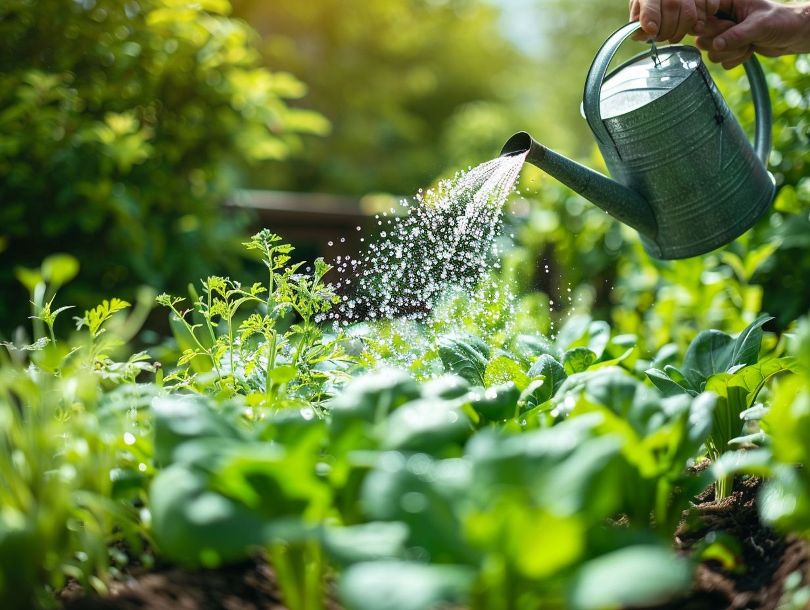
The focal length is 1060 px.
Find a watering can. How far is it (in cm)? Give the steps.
Position in the image: (668, 150)
Edges: (586, 90), (758, 216)
Apparent size = √((758 − 586)² + (216 − 90)²) = 213 px
Physical size ≈ 23.0 cm
Depth = focal length × physical size ÷ apparent size = 1060 × 23.0 ÷ 213 = 114.5 cm
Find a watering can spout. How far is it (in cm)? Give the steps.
Position in the image: (586, 183)
Edges: (510, 138), (656, 225)
Apparent size = √((656 − 510)² + (225 − 138)²) = 170 px
Physical size ≈ 18.0 cm
Depth = focal length × physical size ÷ apparent size = 1060 × 18.0 ÷ 170 = 112.2 cm
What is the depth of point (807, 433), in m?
0.728
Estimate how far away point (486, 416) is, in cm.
92.3
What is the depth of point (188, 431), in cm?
78.7
